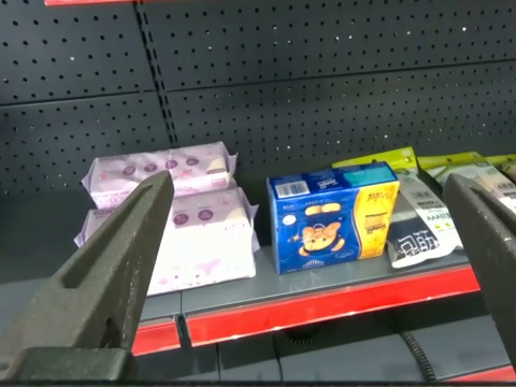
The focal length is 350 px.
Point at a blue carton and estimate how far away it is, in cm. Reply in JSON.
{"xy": [330, 218], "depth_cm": 45.0}
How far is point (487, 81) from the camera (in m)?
0.640
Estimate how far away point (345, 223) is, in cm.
46.2
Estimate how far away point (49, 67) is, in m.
0.504
